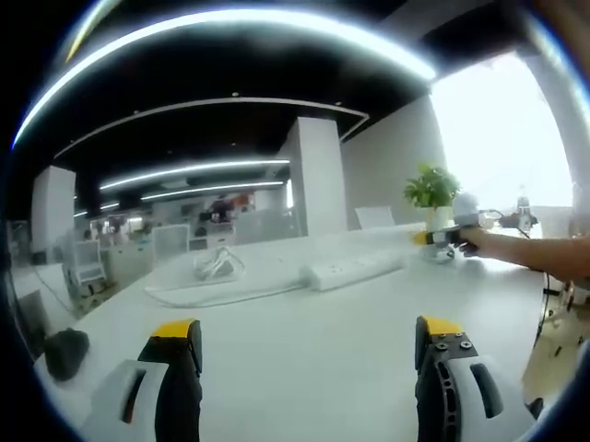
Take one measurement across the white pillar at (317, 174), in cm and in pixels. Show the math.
Actual size ≈ 90.0 cm
Edges: (291, 178), (342, 172)
Apparent size = √((342 − 291)² + (178 − 172)²) = 51 px
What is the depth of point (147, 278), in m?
0.372
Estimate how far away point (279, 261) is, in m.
0.496
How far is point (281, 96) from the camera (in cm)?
235.3
